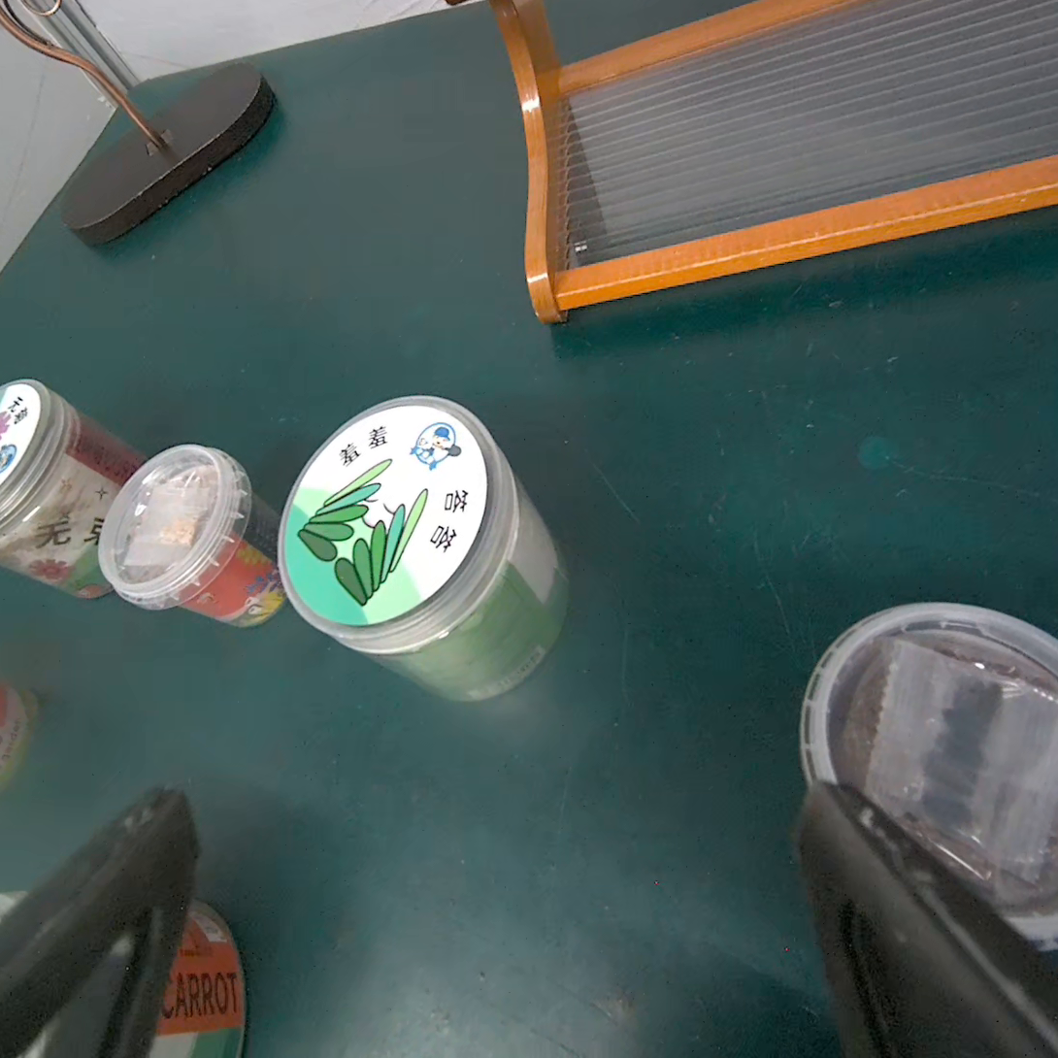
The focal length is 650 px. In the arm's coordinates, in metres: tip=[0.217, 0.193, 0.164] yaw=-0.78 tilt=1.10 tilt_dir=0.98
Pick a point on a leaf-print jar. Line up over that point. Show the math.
Leaf-print jar: at (421, 562)
Where the gripper would land: (653, 895)
Offset right in the image ≈ -0.048 m
Offset up in the image ≈ 0.081 m
Image right, in the arm's axes = (cos(yaw), sin(yaw)) = (cos(-0.78), sin(-0.78)) = (0.711, -0.703)
Image up, in the arm's axes = (-sin(yaw), cos(yaw)) = (0.703, 0.711)
Move = offset right × image right + offset up × image up = -0.048 × (0.711, -0.703) + 0.081 × (0.703, 0.711) = (0.023, 0.091) m
Goal = tip + move = (0.217, 0.193) + (0.023, 0.091) = (0.240, 0.284) m
Distance to move = √(0.023² + 0.091²) = 0.094 m
Already lined up (within 0.02 m)? 0.094 ≥ 0.02, so no
